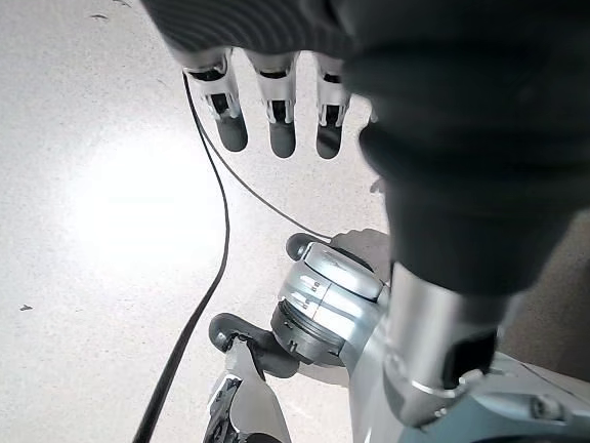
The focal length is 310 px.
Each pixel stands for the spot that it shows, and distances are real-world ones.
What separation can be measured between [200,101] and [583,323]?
3.133 ft

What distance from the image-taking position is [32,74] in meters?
0.562

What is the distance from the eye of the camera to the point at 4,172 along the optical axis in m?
0.559

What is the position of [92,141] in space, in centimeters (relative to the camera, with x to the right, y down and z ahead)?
(-35.6, -14.1, 56.9)

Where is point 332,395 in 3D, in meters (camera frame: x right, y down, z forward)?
(0.081, 0.382, 0.671)

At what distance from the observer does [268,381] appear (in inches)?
26.26

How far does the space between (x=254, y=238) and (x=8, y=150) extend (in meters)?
0.446

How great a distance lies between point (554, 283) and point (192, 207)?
2.665ft

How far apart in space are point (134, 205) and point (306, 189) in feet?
1.036

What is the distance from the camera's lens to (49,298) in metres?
0.561

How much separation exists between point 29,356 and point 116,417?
0.190m

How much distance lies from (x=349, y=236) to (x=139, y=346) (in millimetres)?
452

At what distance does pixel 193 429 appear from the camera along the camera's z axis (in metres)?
0.604

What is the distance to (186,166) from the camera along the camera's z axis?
582 mm

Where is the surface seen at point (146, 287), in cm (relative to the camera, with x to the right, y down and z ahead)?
(-27.3, 12.2, 57.7)

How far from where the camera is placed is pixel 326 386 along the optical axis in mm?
669

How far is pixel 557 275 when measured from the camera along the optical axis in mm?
707

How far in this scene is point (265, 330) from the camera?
61.0cm
